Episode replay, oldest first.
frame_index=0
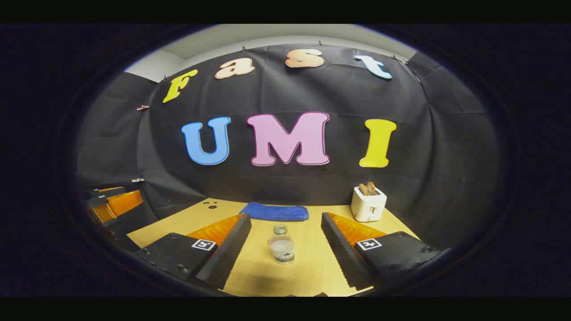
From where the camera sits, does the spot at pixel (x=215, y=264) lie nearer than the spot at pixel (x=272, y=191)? Yes
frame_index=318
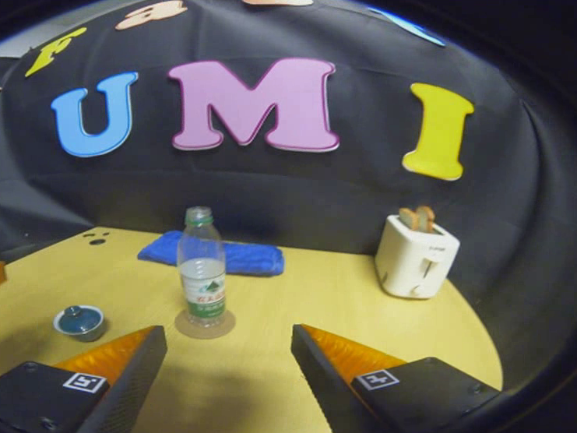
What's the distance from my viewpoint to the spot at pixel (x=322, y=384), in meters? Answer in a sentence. The spot at pixel (x=322, y=384) sits about 0.091 m away.
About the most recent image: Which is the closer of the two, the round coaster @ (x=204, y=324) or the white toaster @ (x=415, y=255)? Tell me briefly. The round coaster, it seems.
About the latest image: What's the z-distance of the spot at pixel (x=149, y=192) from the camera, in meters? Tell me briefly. About 0.697 m from the camera.
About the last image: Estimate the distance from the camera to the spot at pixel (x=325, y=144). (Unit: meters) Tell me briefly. Close to 0.644 m.
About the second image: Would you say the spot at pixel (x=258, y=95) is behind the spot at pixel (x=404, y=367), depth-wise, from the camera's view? Yes
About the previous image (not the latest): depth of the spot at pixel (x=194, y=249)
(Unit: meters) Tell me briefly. Depth: 0.067 m.
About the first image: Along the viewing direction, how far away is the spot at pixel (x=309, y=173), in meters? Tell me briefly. 0.744 m or so.
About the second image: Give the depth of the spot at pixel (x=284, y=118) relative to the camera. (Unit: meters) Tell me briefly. Close to 0.625 m.
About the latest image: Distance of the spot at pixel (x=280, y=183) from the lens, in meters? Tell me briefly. 0.686 m from the camera.
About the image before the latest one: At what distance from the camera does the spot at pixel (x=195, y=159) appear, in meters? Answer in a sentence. The depth is 0.787 m.
